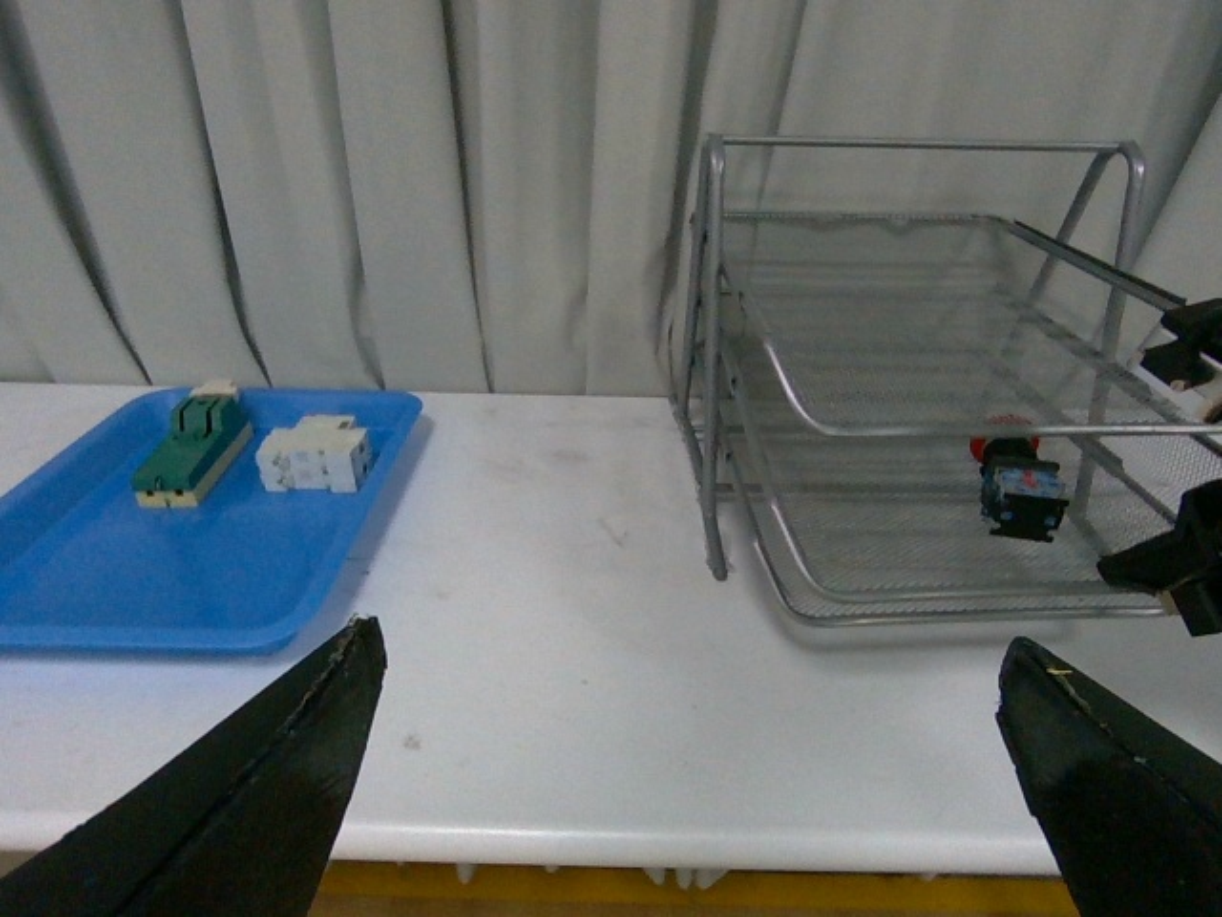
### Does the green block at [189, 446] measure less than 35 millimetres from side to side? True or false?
false

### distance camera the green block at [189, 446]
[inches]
approx. 22.9 inches

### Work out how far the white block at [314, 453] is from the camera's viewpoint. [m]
approx. 0.565 metres

